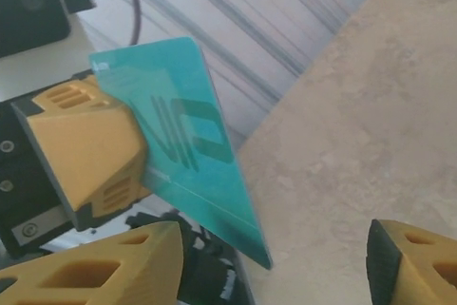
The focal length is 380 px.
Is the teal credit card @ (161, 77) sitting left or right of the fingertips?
left
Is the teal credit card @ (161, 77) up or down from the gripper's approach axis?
up
